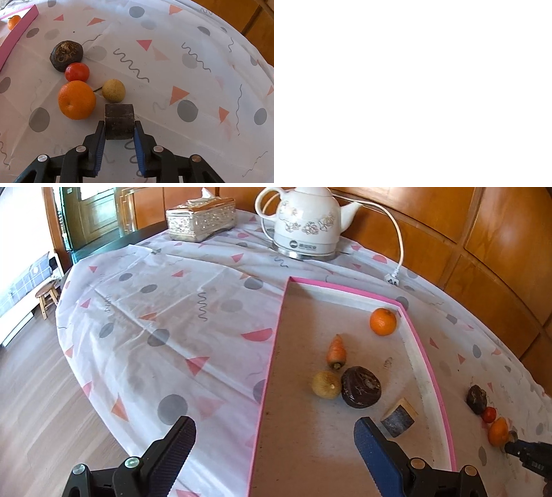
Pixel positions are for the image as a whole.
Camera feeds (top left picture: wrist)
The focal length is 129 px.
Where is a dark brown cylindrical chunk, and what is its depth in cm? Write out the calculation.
Location: (119, 118)
Edges: (104, 122), (134, 122)
Apparent size = 134 - 104 = 30 px
Real size ≈ 2.6 cm
Depth = focal length × real size / apparent size = 129 × 2.6 / 30 = 11.2 cm
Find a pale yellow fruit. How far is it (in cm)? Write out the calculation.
Location: (113, 90)
Edges: (103, 83), (124, 98)
Apparent size = √((124 - 103)² + (98 - 83)²) = 26 px
Real size ≈ 2.8 cm
Depth = focal length × real size / apparent size = 129 × 2.8 / 26 = 13.9 cm
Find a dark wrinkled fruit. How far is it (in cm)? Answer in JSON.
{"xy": [66, 54], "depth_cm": 15.3}
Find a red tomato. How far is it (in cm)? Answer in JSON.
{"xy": [77, 71], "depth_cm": 14.5}
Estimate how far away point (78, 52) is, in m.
0.161
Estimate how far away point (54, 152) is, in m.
0.121
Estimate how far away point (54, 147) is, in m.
0.124
